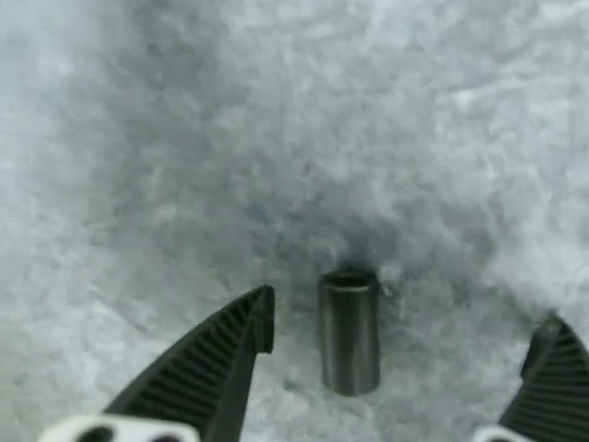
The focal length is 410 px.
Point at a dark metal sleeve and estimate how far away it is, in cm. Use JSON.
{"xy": [350, 331], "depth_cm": 12.5}
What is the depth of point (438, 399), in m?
0.133
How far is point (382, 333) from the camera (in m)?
0.135
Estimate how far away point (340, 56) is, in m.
0.120
